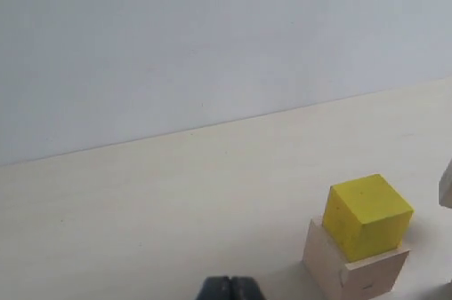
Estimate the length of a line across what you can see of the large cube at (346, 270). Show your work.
Physical size ≈ 10.8 cm
Edge pixels: (303, 255), (392, 286)
Apparent size = √((392 - 303)² + (286 - 255)²) = 94 px
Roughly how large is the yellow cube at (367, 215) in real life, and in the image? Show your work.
Physical size ≈ 8.9 cm
Edge pixels: (326, 229), (408, 203)
Apparent size = √((408 - 326)² + (229 - 203)²) = 86 px
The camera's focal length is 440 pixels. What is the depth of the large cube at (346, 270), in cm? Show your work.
Depth = focal length · physical size / apparent size = 440 · 10.8 / 94 = 50.6 cm
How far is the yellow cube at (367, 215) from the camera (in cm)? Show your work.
Depth = focal length · physical size / apparent size = 440 · 8.9 / 86 = 45.5 cm
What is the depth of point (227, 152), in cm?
71.8
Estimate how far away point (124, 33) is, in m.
0.617
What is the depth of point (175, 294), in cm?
52.0
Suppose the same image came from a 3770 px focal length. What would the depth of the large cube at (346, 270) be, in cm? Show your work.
Depth = focal length · physical size / apparent size = 3770 · 10.8 / 94 = 433.1 cm
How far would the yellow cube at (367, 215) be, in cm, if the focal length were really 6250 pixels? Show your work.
Depth = focal length · physical size / apparent size = 6250 · 8.9 / 86 = 646.8 cm
